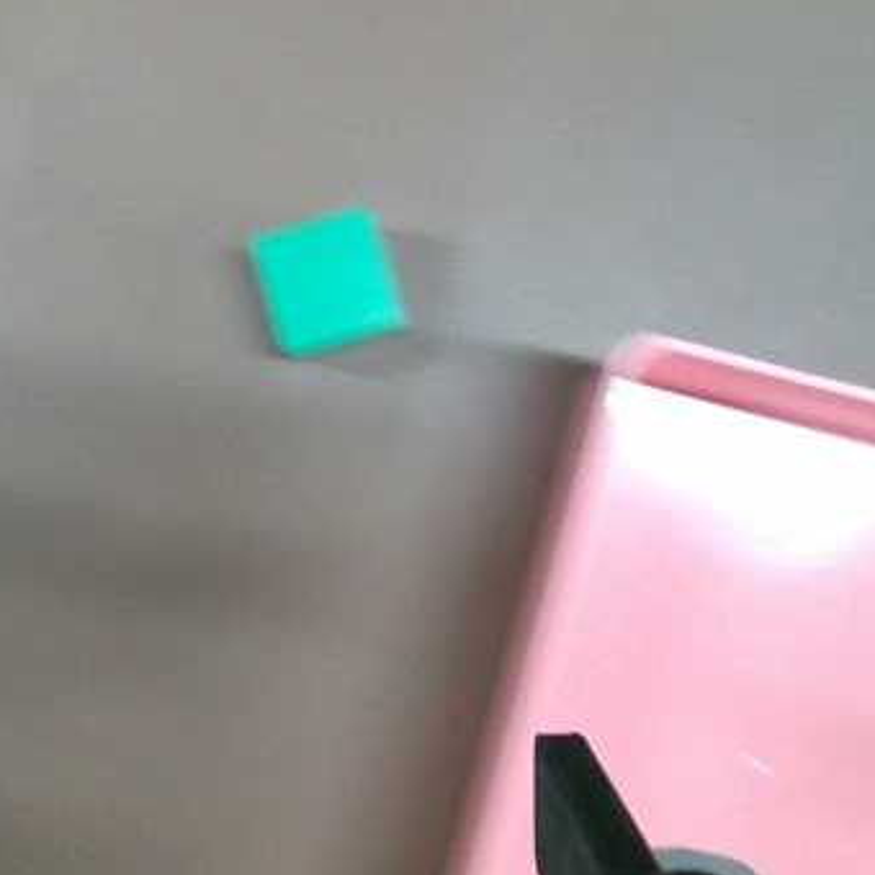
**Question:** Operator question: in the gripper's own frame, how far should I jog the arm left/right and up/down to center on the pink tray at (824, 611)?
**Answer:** 23.2cm to the right; 6.3cm down

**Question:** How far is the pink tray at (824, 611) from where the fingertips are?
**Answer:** 34.5cm

